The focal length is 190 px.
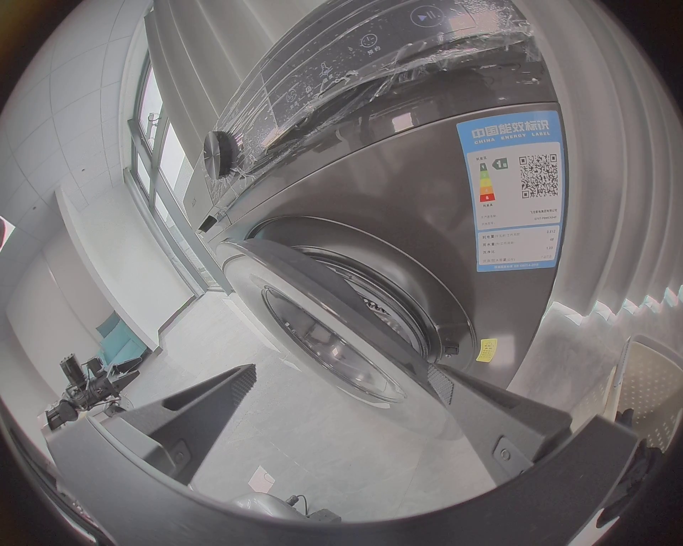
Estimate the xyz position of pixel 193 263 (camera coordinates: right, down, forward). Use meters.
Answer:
(-2.684, -0.178, 2.809)

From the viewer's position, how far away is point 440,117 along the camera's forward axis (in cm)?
8.0

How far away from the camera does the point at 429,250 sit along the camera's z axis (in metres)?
0.14

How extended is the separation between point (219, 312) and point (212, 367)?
3.314 feet

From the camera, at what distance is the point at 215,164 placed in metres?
0.17

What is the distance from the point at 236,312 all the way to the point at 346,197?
2.07m

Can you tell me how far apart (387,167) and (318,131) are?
0.06m

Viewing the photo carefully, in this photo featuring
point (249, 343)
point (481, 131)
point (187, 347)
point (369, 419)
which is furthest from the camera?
point (187, 347)

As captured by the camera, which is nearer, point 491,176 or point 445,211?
point 491,176

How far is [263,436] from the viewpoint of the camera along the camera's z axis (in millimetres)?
607

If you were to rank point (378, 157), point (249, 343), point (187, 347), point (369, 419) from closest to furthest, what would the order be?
point (378, 157), point (369, 419), point (249, 343), point (187, 347)

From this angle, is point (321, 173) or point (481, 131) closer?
point (481, 131)

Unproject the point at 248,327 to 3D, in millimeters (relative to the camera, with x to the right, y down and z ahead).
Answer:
(-781, 463, 1427)

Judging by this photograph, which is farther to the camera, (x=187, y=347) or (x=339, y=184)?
(x=187, y=347)

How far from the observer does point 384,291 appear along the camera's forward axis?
0.21 m

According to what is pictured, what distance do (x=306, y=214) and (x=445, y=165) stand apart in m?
0.13

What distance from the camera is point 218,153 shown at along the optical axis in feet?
0.52

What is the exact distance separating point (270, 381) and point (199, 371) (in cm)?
89.0

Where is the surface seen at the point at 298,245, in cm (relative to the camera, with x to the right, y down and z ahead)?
(-5.3, -3.4, 22.6)

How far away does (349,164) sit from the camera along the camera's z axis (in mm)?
126

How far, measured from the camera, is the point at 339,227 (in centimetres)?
17.2

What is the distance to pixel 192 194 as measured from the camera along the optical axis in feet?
0.92

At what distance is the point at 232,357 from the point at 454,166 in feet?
5.13
